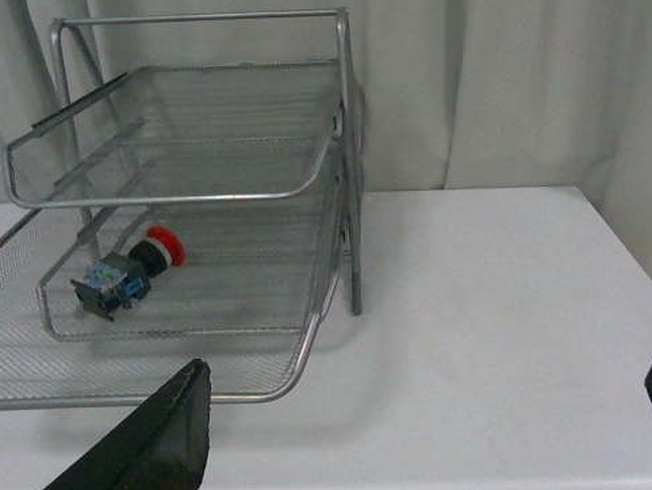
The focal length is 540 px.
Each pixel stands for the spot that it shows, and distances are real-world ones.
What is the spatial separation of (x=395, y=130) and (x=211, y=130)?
23.6cm

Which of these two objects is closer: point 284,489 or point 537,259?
point 284,489

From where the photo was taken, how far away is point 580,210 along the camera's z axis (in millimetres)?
677

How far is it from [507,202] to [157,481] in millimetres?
687

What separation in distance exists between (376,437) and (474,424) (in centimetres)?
7.6

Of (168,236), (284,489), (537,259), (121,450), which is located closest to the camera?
(121,450)

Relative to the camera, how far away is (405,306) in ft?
1.768

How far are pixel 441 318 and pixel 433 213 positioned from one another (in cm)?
20.9

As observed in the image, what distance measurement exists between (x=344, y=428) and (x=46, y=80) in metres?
0.576

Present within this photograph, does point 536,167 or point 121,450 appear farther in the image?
point 536,167

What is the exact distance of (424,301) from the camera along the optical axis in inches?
21.39

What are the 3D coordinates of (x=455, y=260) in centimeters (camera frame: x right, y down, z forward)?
(14.6, 1.8, 60.1)

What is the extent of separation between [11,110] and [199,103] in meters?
0.238

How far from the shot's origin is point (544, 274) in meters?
0.568

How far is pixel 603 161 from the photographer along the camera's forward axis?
70.5 cm

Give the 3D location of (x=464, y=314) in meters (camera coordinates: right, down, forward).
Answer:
(0.136, 0.068, 0.520)

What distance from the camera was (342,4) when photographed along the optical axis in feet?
2.064

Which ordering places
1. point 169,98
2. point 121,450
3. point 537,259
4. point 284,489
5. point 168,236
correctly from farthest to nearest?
point 169,98, point 537,259, point 168,236, point 284,489, point 121,450

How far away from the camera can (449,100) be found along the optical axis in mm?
679

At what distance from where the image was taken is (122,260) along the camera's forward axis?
1.353 ft

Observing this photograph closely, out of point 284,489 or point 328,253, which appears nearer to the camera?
point 284,489

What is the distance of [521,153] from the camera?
71.4 centimetres

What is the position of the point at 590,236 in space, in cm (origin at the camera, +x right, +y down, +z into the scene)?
(31.9, -1.1, 62.6)
